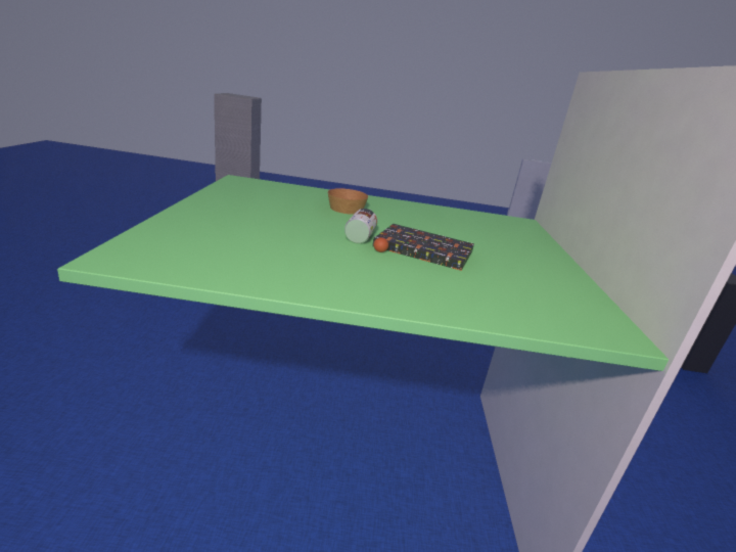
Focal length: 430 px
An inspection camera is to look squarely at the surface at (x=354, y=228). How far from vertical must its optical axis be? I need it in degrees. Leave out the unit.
90
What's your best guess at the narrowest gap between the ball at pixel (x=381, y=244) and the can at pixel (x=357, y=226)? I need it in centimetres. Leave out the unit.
2.7
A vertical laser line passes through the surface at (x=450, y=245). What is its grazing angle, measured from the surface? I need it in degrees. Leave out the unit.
90
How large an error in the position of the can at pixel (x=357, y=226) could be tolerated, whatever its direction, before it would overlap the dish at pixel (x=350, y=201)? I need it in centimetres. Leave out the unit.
14.4
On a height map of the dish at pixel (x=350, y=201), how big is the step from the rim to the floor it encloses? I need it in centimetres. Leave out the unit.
4.9
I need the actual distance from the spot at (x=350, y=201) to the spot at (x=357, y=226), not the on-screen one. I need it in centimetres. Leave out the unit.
25.9
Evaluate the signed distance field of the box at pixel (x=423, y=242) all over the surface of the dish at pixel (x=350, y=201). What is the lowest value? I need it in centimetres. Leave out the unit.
16.6
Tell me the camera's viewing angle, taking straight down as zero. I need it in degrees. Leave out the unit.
65
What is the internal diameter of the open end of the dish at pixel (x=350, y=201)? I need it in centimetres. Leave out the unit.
13.5
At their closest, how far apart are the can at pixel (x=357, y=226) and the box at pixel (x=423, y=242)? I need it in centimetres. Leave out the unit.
1.1
